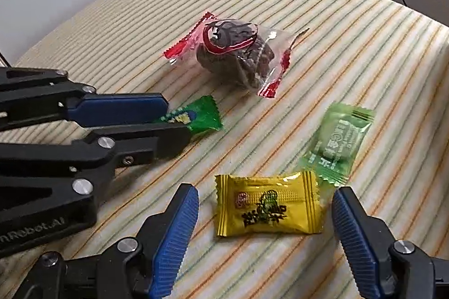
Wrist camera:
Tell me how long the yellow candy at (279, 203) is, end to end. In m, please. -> 0.044
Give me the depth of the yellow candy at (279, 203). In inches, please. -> 4.4
